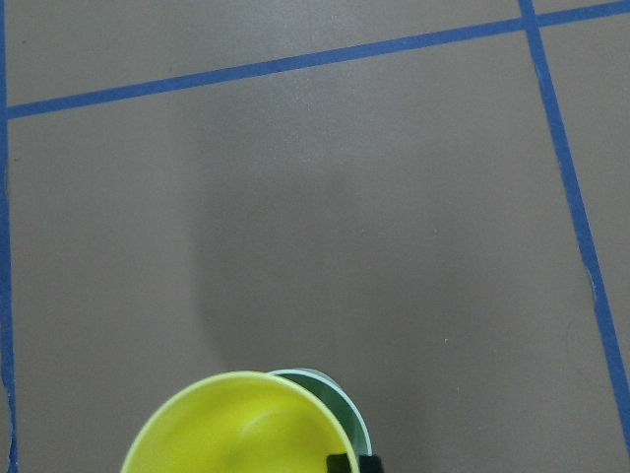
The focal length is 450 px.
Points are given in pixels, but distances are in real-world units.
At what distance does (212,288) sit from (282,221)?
0.221 feet

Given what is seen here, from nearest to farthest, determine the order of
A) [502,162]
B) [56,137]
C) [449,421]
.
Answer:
[449,421] → [502,162] → [56,137]

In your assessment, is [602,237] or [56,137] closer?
[602,237]

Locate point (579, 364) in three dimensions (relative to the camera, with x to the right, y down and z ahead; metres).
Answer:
(0.172, 0.084, 0.295)

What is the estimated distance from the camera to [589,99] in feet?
1.055

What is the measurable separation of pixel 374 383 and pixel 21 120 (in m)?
0.324

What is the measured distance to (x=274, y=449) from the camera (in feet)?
0.701

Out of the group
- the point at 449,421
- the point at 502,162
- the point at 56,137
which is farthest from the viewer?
the point at 56,137

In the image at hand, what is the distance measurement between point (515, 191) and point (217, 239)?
211 mm

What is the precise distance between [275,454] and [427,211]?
18.5 cm

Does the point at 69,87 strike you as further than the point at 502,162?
Yes

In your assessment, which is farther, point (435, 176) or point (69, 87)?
point (69, 87)

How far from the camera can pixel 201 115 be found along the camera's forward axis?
33.6 centimetres

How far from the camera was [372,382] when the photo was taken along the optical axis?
0.986 feet

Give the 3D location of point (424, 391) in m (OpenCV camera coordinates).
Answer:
(0.072, 0.103, 0.298)

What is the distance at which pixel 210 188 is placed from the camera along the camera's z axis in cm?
32.7

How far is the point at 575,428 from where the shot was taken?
289 millimetres

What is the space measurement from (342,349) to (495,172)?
0.162 metres

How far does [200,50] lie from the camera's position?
34.4cm

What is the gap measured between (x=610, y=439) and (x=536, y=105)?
0.227m

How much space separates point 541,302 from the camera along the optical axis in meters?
0.303

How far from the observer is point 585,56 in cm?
32.7

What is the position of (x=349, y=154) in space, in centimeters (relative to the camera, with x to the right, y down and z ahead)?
(2.5, -5.8, 32.6)
